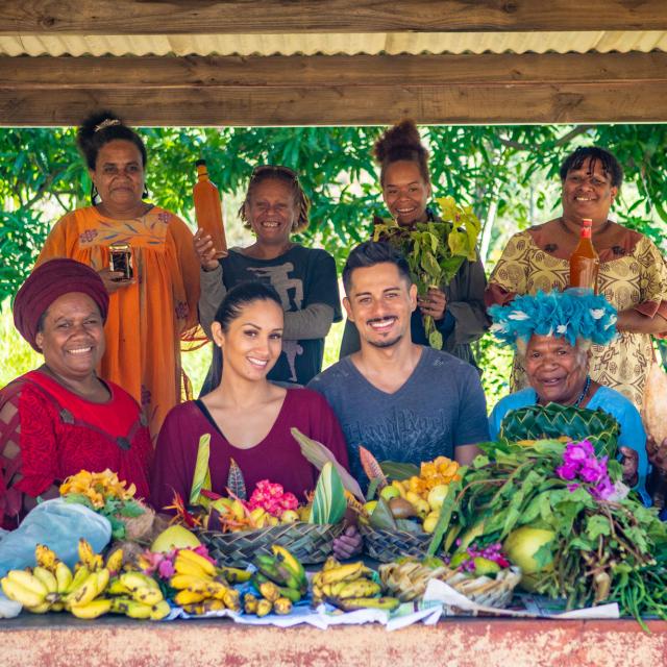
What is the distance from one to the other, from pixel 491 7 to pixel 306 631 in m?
2.95

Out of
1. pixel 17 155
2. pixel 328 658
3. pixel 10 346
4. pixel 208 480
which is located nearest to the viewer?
pixel 328 658

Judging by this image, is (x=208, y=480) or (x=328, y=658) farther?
(x=208, y=480)

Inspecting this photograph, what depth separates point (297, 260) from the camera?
5.37 meters

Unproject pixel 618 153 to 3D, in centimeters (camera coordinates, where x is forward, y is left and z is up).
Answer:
(776, -207, 130)

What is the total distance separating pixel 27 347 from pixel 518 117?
224 inches

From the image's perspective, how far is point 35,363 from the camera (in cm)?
1038

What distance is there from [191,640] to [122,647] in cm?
19

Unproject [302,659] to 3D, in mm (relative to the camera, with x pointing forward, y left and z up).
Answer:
(2961, 85, -901)

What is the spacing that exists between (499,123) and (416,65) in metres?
0.61

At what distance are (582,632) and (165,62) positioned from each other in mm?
4255

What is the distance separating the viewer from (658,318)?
5230 mm

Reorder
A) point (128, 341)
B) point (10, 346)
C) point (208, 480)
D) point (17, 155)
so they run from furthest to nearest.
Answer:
1. point (10, 346)
2. point (17, 155)
3. point (128, 341)
4. point (208, 480)

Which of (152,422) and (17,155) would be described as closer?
(152,422)

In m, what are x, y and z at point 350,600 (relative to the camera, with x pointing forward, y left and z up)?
(3.00, -0.05, -0.75)

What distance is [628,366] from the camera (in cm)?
533

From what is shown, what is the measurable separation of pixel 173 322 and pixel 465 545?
2581 millimetres

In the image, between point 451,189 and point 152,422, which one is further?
point 451,189

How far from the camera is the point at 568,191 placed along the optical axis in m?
5.38

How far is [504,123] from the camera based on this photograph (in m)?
6.27

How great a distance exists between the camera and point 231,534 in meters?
3.36

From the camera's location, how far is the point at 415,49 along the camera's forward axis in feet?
19.4

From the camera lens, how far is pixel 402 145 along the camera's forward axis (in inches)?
220
